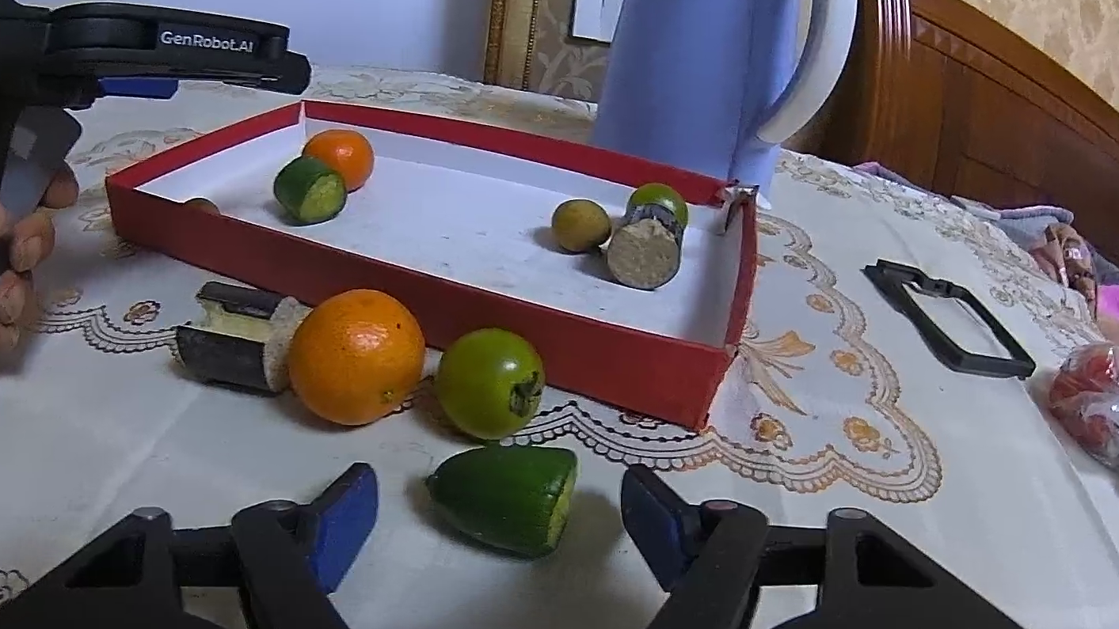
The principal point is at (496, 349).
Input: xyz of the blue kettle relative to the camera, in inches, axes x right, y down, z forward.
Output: 5.5, -6.5, 14.1
